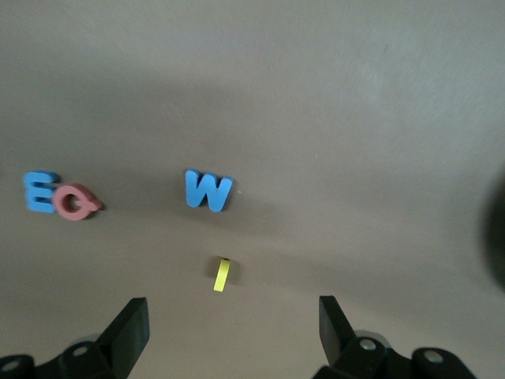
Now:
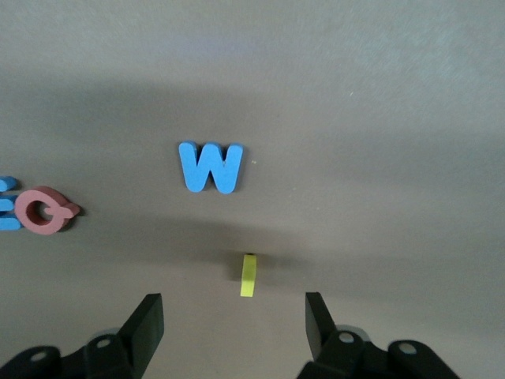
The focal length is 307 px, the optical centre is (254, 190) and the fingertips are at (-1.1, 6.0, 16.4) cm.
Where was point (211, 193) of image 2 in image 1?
[204, 209]
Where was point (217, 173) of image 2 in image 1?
[210, 196]
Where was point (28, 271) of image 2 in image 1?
[52, 246]
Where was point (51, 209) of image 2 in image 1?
[80, 202]
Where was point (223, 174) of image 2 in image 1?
[215, 197]
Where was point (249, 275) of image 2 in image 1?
[222, 275]
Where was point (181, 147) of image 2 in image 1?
[187, 173]
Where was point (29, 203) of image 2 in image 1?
[65, 195]
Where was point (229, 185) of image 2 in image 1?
[218, 206]
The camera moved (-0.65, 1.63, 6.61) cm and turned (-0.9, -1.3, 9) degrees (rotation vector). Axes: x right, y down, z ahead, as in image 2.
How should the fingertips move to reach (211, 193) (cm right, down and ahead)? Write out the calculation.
In image 1: (204, 209)
Lens distortion: small
Corrected for the turn = (204, 209) rotated by (0.9, 1.3, -9) degrees = (214, 211)
Disparity in y = 211 - 193 = 18 px
Pixels from centre = 211 - 190 = 21 px
Depth = (focal length * move down - pixels from centre * move ahead) / disparity = (307 * 1.63 - 21 * 6.61) / 18 = (500.41 - 138.81) / 18 = 361.6 / 18 = 20.1 cm
Right of the camera = (x - centre x) * depth / focal length = (211 - 254) * 20.1 / 307 = -2.8 cm
Down from the camera = (y - centre y) * depth / focal length = (193 - 190) * 20.1 / 307 = 0.2 cm
Offset = (right, down, depth) - fingertips = (-2.8, 0.2, 20.1) - (-1.1, 6.0, 16.4) = (-1.7, -5.8, 3.7) cm
If I closed now, would that point be between the fingertips? no
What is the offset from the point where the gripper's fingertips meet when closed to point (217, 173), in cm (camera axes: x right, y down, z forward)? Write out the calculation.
In image 1: (210, 196)
Lens distortion: small
Corrected for the turn = (210, 196) rotated by (0.9, 1.3, -9) degrees = (218, 197)
Disparity in y = 197 - 173 = 24 px
Pixels from centre = 197 - 190 = 7 px
Depth = (focal length * move down - pixels from centre * move ahead) / disparity = (307 * 1.63 - 7 * 6.61) / 24 = (500.41 - 46.27) / 24 = 454.14 / 24 = 18.9 cm
Right of the camera = (x - centre x) * depth / focal length = (217 - 254) * 18.9 / 307 = -2.3 cm
Down from the camera = (y - centre y) * depth / focal length = (173 - 190) * 18.9 / 307 = -1.0 cm
Offset = (right, down, depth) - fingertips = (-2.3, -1.0, 18.9) - (-1.1, 6.0, 16.4) = (-1.2, -7.0, 2.5) cm
If I closed now, would that point be between the fingertips? no
